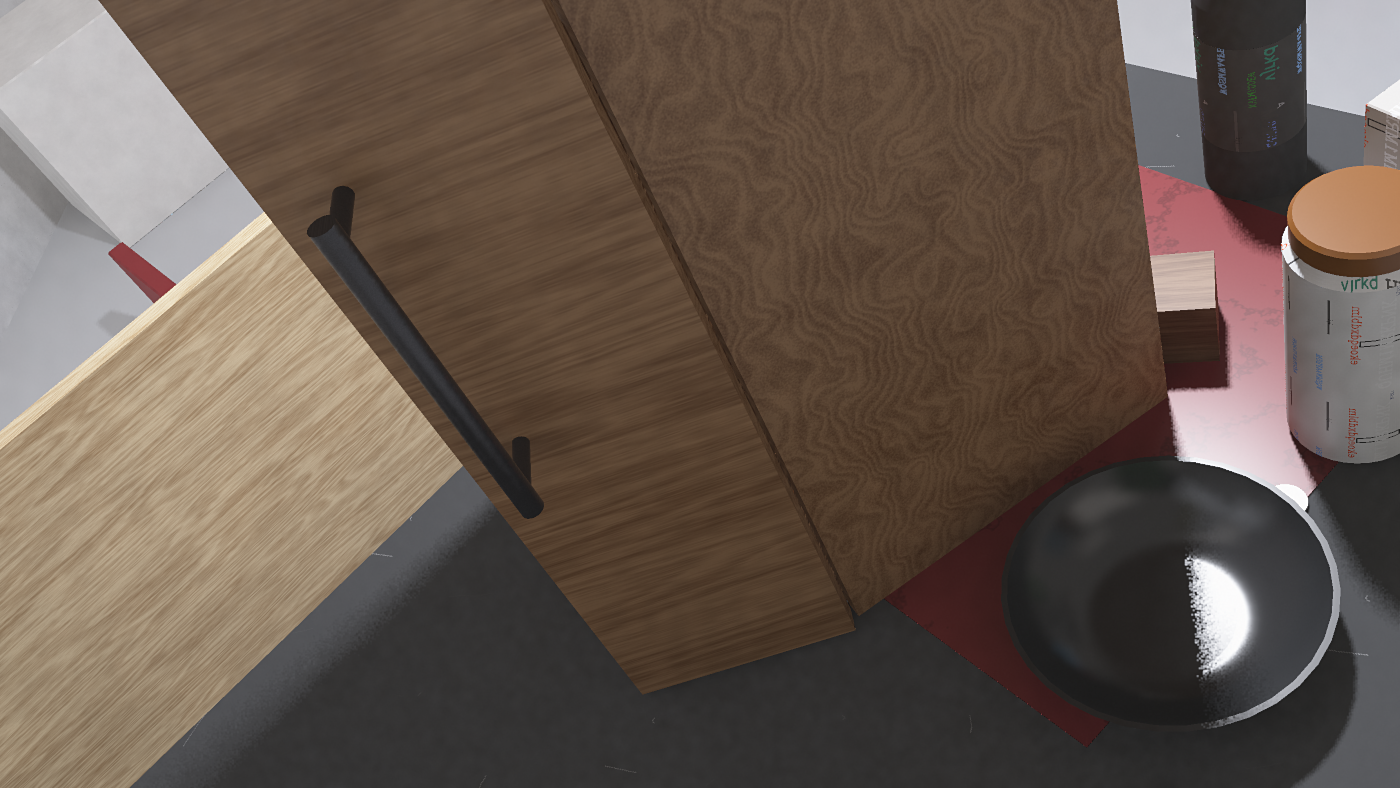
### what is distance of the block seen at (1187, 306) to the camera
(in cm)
70.7 cm.

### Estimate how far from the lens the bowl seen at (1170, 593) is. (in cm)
64.5 cm.

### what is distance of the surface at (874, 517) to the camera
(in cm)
66.1 cm.

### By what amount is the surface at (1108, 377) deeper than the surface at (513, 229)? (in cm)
21.3 cm.

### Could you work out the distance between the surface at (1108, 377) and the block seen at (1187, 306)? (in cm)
6.5 cm.

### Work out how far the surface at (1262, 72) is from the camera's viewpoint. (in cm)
72.9 cm.

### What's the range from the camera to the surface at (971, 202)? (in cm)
56.8 cm.

